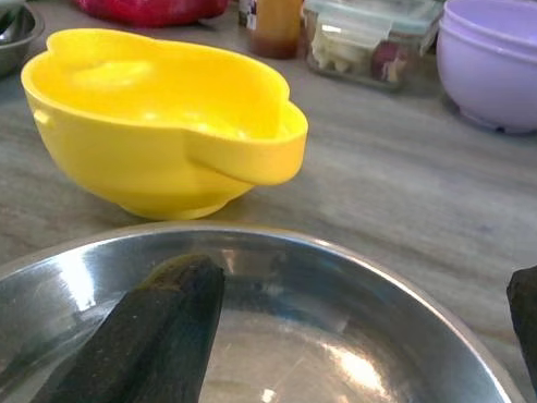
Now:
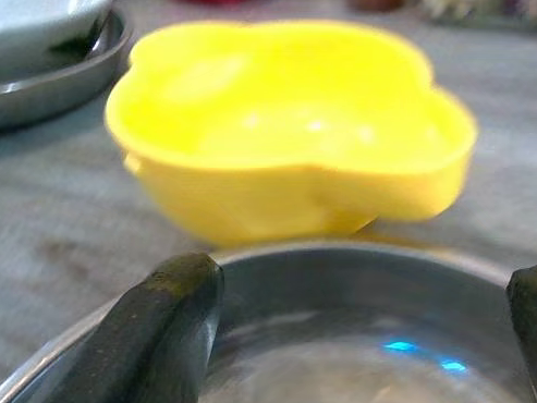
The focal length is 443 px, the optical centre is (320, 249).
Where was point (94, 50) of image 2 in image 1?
[1, 39]
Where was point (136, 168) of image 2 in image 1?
[44, 120]
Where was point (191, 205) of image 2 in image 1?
[90, 151]
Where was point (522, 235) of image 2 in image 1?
[355, 221]
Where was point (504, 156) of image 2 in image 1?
[353, 170]
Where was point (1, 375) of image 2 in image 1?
out of view
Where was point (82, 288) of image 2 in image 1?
out of view
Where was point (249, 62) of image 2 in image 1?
[153, 67]
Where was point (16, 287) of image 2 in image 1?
out of view
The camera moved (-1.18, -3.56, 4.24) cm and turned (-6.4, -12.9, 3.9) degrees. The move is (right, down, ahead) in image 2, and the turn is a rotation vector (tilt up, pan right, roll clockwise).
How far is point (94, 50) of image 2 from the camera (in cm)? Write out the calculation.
Match in image 1: (1, 39)
Lens distortion: small
Corrected for the turn = (1, 39) rotated by (6.4, 12.9, -3.9) degrees = (108, 25)
Parallax in y = 25 − 50 = -25 px
Pixels from centre = 25 − 249 = -224 px
Depth = (focal length × move down − pixels from centre × move ahead) ÷ parallax = (443 × (-3.56) − (-224) × 4.24) ÷ (-25) = (-1577.08 − (-949.76)) ÷ (-25) = -627.32 ÷ (-25) = 25.1 cm
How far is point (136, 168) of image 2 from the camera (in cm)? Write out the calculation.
Match in image 1: (44, 120)
Lens distortion: small
Corrected for the turn = (44, 120) rotated by (6.4, 12.9, -3.9) degrees = (152, 96)
Parallax in y = 96 − 168 = -72 px
Pixels from centre = 96 − 249 = -153 px
Depth = (focal length × move down − pixels from centre × move ahead) ÷ parallax = (443 × (-3.56) − (-153) × 4.24) ÷ (-72) = (-1577.08 − (-648.72)) ÷ (-72) = -928.36 ÷ (-72) = 12.9 cm
